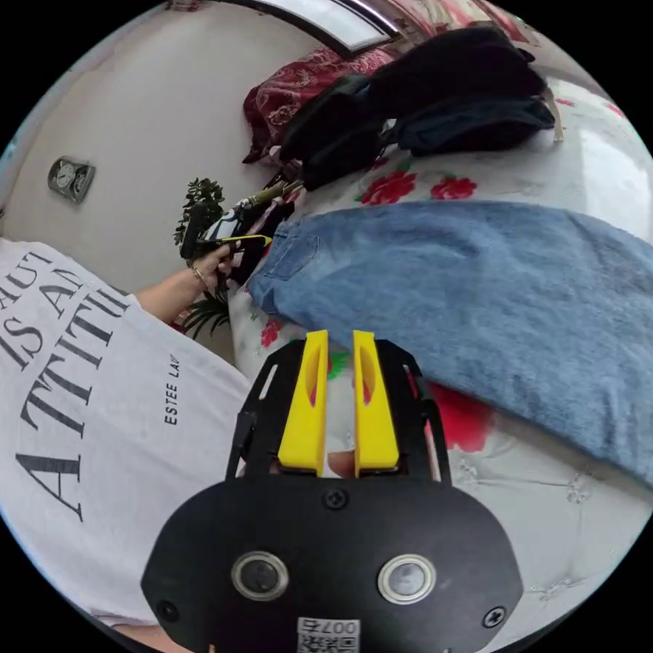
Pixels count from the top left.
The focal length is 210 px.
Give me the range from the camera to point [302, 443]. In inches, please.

2.5 in

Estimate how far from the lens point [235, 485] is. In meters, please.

0.044 m

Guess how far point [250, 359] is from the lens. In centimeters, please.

47.8 cm

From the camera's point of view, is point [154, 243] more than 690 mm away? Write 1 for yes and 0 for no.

1

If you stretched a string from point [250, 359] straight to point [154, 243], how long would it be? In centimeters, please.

140.6 cm

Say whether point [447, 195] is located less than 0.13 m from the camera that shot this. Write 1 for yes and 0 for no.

0

